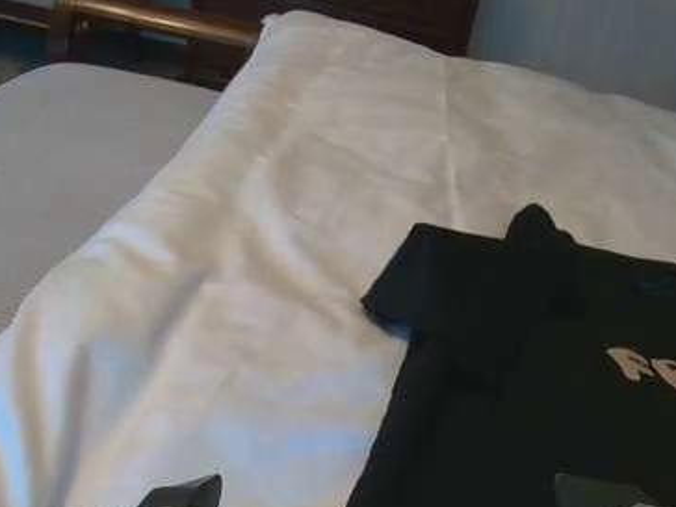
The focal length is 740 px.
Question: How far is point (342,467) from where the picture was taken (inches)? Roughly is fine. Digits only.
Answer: 15

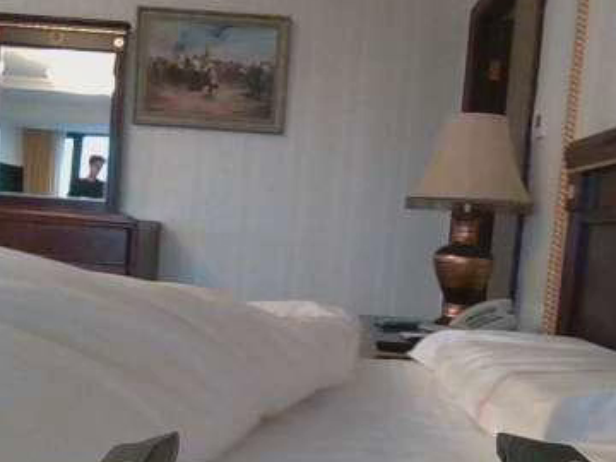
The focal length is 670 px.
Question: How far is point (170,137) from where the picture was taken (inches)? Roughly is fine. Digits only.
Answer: 143

